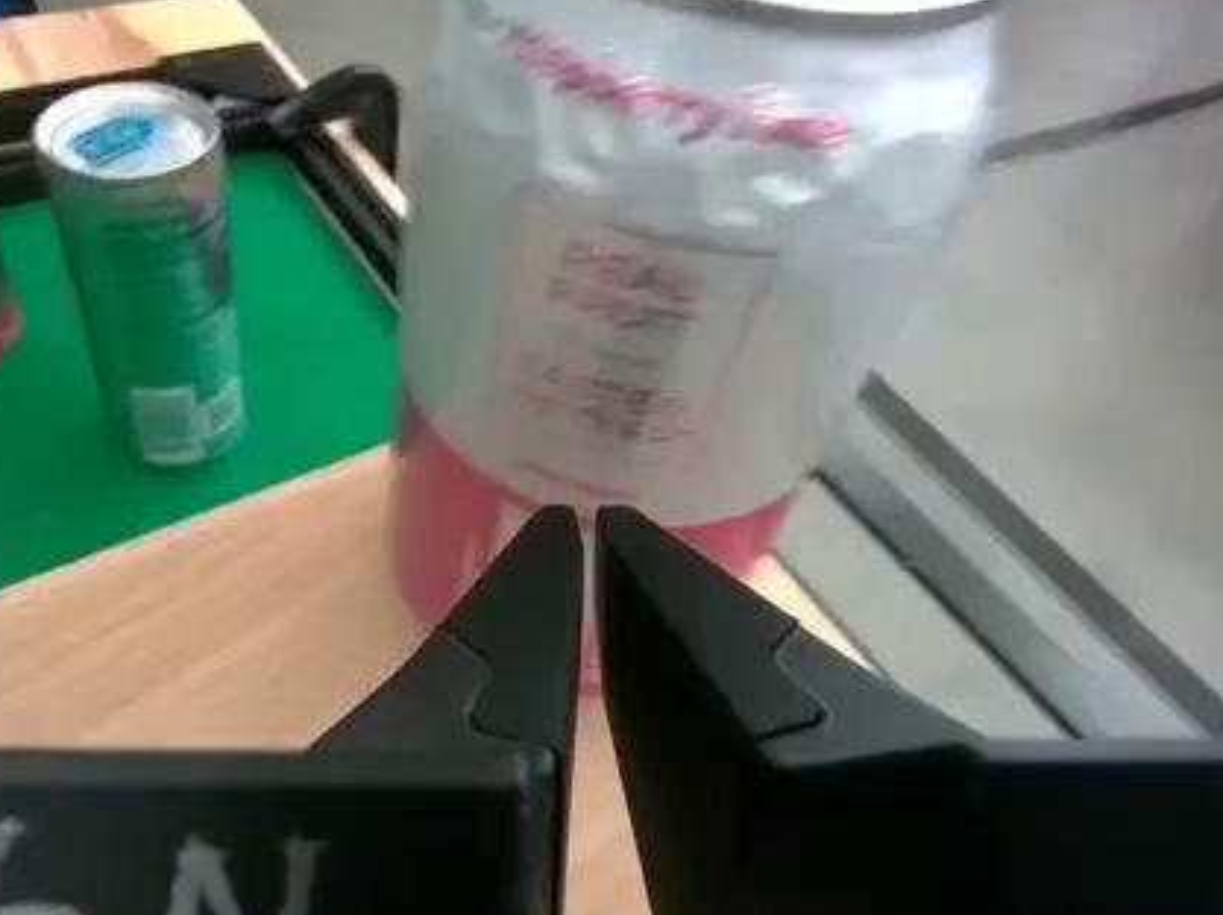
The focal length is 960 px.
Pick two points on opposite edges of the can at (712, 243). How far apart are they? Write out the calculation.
Real size ≈ 5.7 cm
Edge pixels: (406, 243), (939, 243)
Size in pixels = 939 - 406 = 533 px
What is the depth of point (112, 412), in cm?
34.4
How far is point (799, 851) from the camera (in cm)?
5.2
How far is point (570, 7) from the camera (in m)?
0.09
